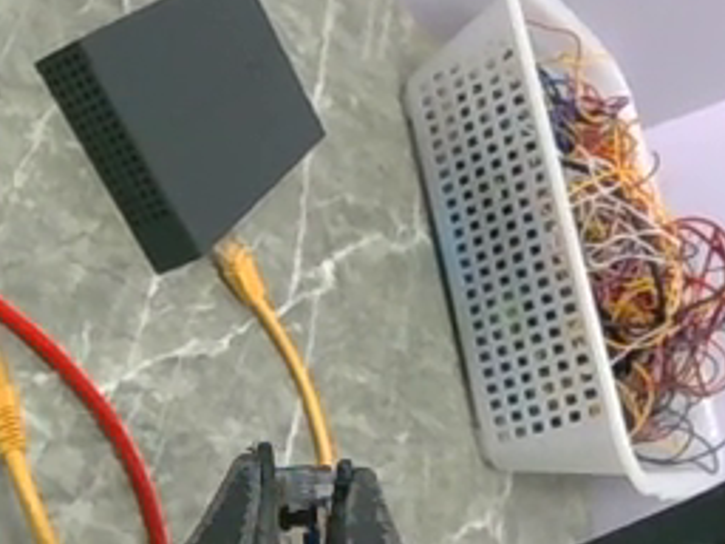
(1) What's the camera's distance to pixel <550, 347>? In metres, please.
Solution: The distance from the camera to pixel <550, 347> is 0.667 metres.
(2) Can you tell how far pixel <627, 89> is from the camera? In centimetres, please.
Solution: Along the camera's viewing axis, pixel <627, 89> is 94.8 centimetres out.
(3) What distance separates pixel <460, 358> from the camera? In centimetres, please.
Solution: The z-distance from the camera to pixel <460, 358> is 72.9 centimetres.
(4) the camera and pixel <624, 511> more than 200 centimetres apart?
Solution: No.
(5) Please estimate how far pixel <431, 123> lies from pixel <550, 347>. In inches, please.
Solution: As the crow flies, pixel <431, 123> to pixel <550, 347> is 7.0 inches.
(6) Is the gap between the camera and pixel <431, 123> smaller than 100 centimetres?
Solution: Yes.
